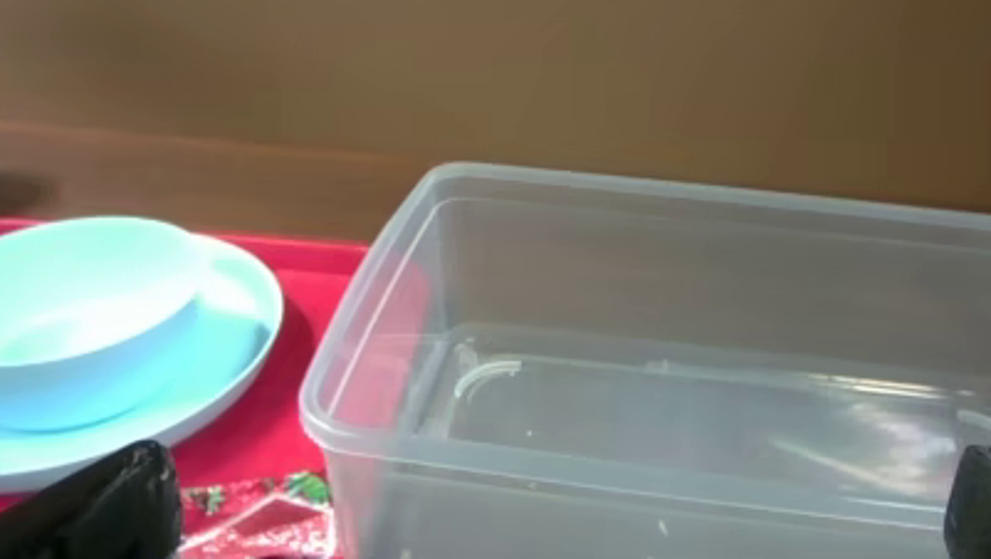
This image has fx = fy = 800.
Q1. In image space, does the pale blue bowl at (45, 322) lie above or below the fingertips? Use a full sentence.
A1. In the camera image, the pale blue bowl at (45, 322) is above the fingertips.

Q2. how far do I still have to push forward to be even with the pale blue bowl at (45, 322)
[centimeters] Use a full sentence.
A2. Projected onto the approach axis, the distance from the fingertips to the pale blue bowl at (45, 322) comes to 26.1cm.

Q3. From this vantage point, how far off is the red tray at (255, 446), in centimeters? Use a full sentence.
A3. The camera sees the red tray at (255, 446) at a depth of 33.7cm.

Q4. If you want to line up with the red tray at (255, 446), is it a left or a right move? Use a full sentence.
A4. To center on the red tray at (255, 446), the arm must translate left.

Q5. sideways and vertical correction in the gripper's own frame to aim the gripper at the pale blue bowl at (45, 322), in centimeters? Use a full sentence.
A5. Aligning the claw with the pale blue bowl at (45, 322) in the tool frame takes 26.1cm left and 15.6cm down.

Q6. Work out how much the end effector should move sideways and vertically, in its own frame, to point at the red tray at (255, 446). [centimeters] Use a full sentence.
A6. Aligning the claw with the red tray at (255, 446) in the gripper's frame takes 13.1cm left and 16.8cm down.

